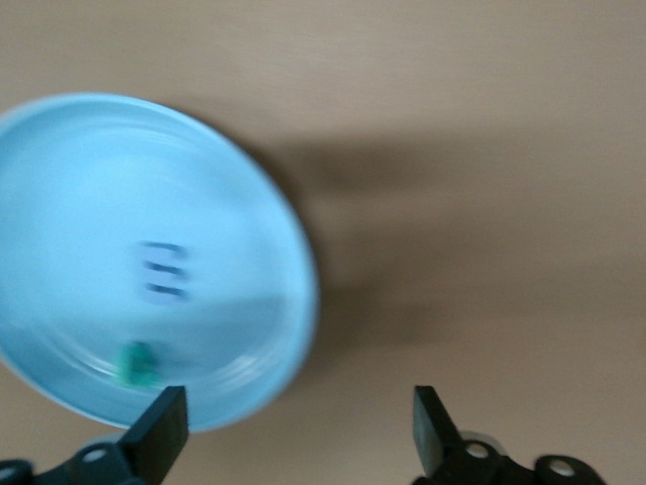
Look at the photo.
At which pixel can you see the blue plate, and how far away, in inches? (Use "n/a" if it's out of view.)
=> (61, 172), 8 inches
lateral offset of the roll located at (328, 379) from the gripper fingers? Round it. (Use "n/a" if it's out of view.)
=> n/a
